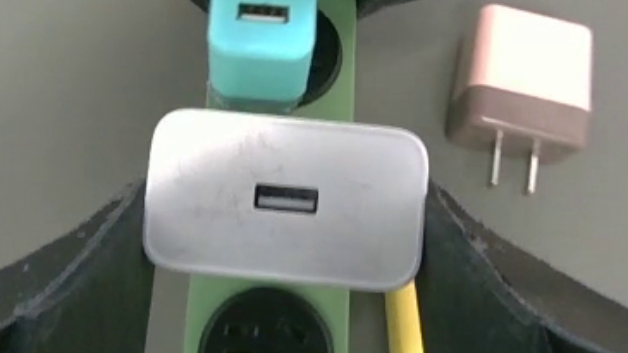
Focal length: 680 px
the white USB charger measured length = 52 millimetres
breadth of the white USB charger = 31 millimetres
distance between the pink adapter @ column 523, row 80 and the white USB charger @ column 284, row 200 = 123 millimetres
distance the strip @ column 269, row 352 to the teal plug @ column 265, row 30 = 83 millimetres
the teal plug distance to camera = 167 millimetres
